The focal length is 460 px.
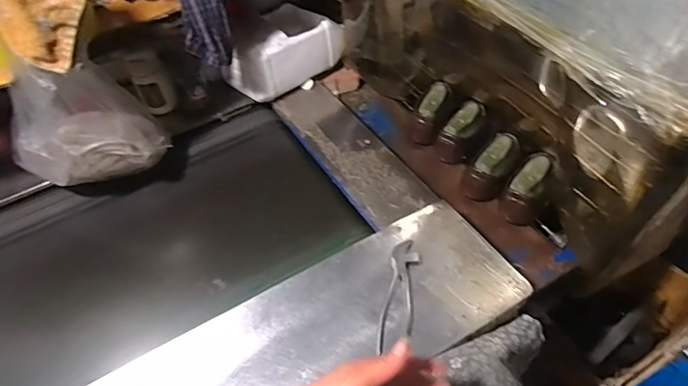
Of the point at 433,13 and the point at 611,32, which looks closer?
the point at 611,32

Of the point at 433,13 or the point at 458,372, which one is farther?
the point at 433,13

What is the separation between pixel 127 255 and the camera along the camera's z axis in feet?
2.939

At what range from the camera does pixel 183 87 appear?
1.026 metres

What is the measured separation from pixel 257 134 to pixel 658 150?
0.753 m

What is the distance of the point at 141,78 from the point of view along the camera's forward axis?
101.5 cm

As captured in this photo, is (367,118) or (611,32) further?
(367,118)

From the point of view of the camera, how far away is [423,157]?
100.4 cm

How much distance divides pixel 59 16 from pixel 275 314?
516 millimetres

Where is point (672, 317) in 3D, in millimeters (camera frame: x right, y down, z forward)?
(829, 315, 1129)

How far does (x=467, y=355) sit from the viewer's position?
59.0cm

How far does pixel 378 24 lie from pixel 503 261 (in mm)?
550

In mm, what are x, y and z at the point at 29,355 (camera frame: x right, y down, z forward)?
(-569, 296, 839)

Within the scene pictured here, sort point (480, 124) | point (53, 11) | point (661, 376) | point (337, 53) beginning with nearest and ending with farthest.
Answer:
point (53, 11) < point (661, 376) < point (480, 124) < point (337, 53)

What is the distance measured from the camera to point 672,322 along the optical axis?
1.130 m

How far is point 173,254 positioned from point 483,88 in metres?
0.739

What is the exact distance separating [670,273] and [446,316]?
79.0 cm

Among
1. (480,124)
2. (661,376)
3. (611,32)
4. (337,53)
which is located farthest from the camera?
(337,53)

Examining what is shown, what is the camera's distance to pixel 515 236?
32.36 inches

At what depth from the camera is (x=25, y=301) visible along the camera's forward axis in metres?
0.862

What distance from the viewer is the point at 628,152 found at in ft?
1.934

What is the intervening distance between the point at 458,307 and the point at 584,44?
39.4cm

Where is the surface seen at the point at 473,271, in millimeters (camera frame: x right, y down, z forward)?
(205, 126, 720)
